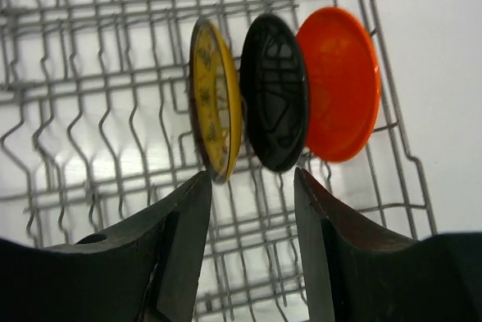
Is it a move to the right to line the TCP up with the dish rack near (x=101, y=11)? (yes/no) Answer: No
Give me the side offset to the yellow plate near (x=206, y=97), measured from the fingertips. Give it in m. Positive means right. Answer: -0.053
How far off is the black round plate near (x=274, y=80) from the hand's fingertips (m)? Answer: 0.161
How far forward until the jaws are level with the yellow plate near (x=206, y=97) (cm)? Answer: 16.5
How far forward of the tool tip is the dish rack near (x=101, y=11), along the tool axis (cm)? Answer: 26.2
